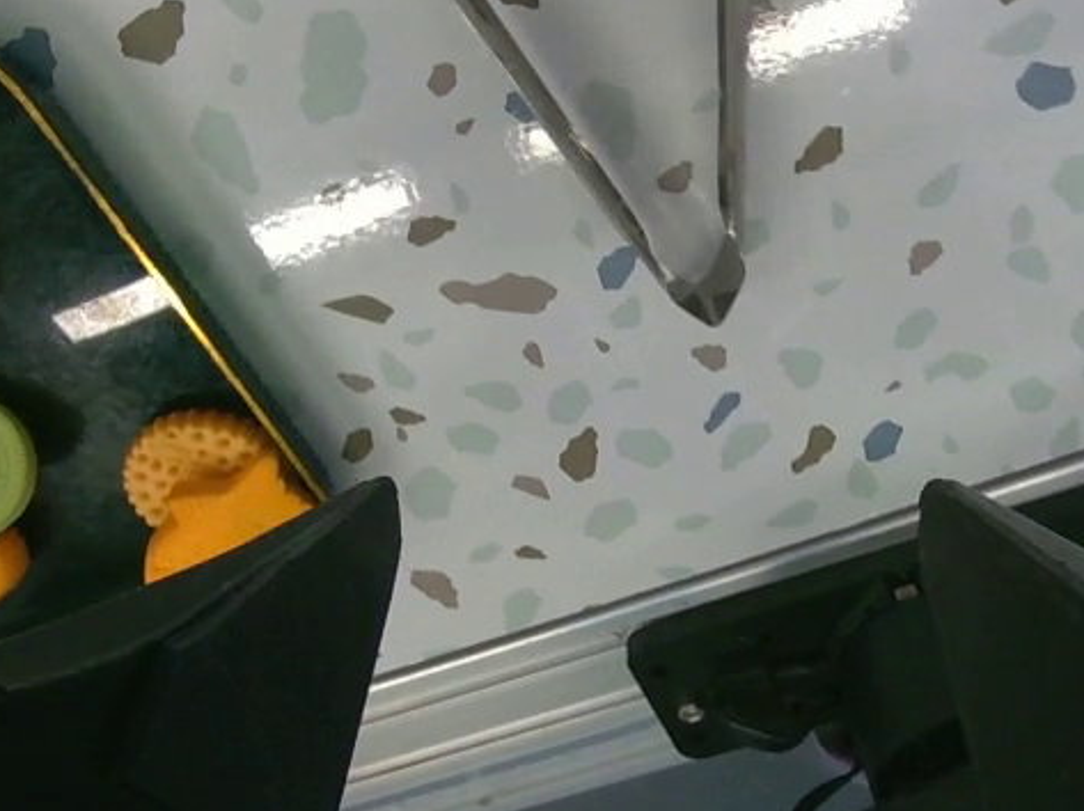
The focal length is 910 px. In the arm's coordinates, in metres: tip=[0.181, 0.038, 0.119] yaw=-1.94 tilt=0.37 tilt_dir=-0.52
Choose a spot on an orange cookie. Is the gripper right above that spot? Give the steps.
Orange cookie: pixel (186, 447)
Spot straight below the gripper: (638, 257)
Offset right in the image ≈ -0.129 m
Offset up in the image ≈ -0.047 m
Image right, in the arm's axes = (cos(yaw), sin(yaw)) = (cos(-1.94), sin(-1.94)) = (-0.361, -0.933)
Image up, in the arm's axes = (-sin(yaw), cos(yaw)) = (0.933, -0.361)
Move = offset right × image right + offset up × image up = -0.129 × (-0.361, -0.933) + (-0.047) × (0.933, -0.361) = (0.003, 0.137) m
Target = tip + move = (0.181, 0.038) + (0.003, 0.137) = (0.184, 0.175) m
Distance to move = √(0.003² + 0.137²) = 0.137 m
Lined up (within 0.02 m)? 0.137 ≥ 0.02, so no
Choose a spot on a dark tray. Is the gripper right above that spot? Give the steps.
Dark tray: pixel (14, 198)
Spot straight below the gripper: (638, 257)
Offset right in the image ≈ -0.157 m
Offset up in the image ≈ 0.023 m
Image right, in the arm's axes = (cos(yaw), sin(yaw)) = (cos(-1.94), sin(-1.94)) = (-0.361, -0.933)
Image up, in the arm's axes = (-sin(yaw), cos(yaw)) = (0.933, -0.361)
Move = offset right × image right + offset up × image up = -0.157 × (-0.361, -0.933) + 0.023 × (0.933, -0.361) = (0.078, 0.138) m
Target = tip + move = (0.181, 0.038) + (0.078, 0.138) = (0.259, 0.176) m
Distance to move = √(0.078² + 0.138²) = 0.159 m
Lined up (within 0.02 m)? 0.159 ≥ 0.02, so no
